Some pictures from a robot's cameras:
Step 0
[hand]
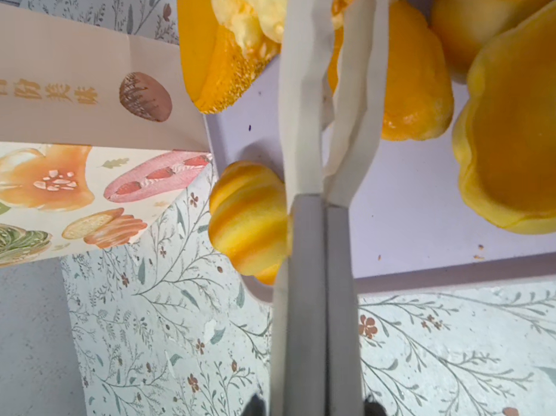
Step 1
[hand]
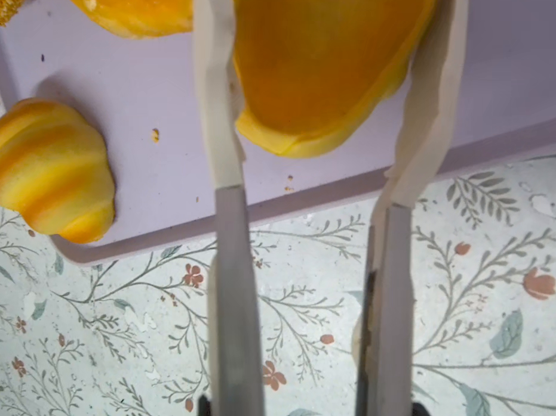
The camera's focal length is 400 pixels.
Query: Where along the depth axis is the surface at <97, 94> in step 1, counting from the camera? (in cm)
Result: 25.8 centimetres.
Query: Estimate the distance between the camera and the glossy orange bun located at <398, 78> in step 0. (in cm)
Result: 16.9 centimetres.
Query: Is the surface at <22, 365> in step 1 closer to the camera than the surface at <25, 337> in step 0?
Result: Yes.
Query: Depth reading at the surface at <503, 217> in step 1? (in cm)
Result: 15.8 centimetres.
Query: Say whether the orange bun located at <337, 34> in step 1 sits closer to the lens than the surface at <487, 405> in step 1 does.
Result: Yes.
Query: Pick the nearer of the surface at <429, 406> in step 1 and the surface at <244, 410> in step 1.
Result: The surface at <244, 410> in step 1.
